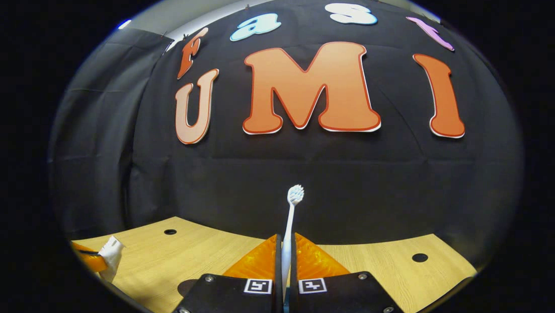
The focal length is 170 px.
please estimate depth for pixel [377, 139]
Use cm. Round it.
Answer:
34
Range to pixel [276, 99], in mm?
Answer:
420
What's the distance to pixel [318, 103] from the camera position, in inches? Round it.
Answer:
15
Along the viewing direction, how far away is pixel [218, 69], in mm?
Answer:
490
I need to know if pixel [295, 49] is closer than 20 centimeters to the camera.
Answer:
No.
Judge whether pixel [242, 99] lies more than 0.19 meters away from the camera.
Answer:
Yes.
